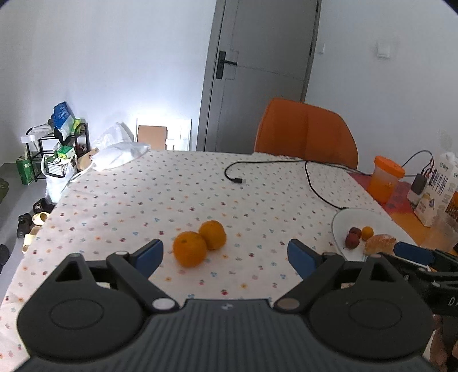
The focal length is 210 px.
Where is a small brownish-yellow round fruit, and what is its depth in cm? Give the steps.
Pixel: (212, 231)
Endpoints: (206, 221), (220, 247)
Size in the image = √((220 − 206)² + (247 − 221)²) = 30 px
Actual size ≈ 3.8 cm
Distance = focal length × actual size ÷ size in the image = 210 × 3.8 ÷ 30 = 26.6 cm
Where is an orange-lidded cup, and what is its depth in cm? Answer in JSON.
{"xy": [387, 173], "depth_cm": 44.6}
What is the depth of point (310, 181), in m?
0.499
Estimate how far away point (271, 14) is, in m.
1.249
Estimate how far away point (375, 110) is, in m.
0.922
